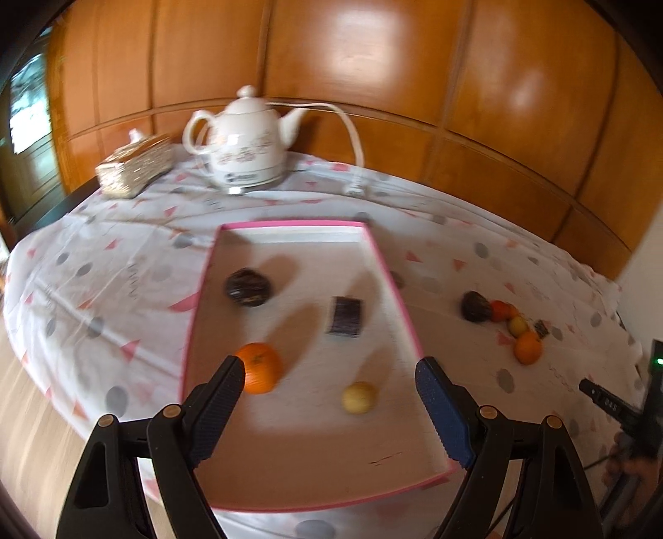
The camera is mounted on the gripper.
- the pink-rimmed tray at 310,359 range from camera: 21 centimetres
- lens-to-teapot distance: 36 centimetres
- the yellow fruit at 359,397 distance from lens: 17 centimetres
